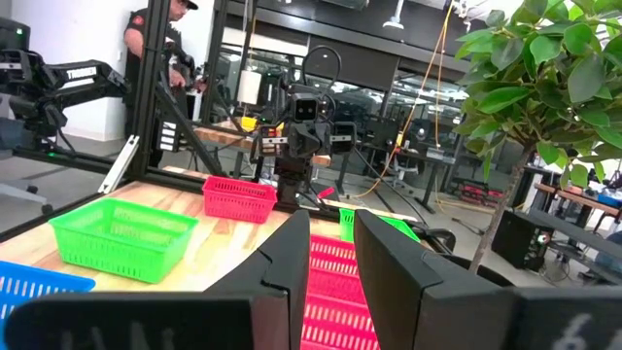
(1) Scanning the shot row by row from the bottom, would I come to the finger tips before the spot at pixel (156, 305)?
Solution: No.
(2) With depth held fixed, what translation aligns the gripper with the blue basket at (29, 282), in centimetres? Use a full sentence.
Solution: Aiming the tool tip at the blue basket at (29, 282) without moving forward requires 27.2cm left and 14.1cm down.
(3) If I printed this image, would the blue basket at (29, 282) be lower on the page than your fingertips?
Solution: Yes.
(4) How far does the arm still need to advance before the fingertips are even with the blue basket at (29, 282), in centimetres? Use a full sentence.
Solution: Moving straight along its axis, the tool tip reaches the level of the blue basket at (29, 282) after 14.5cm.
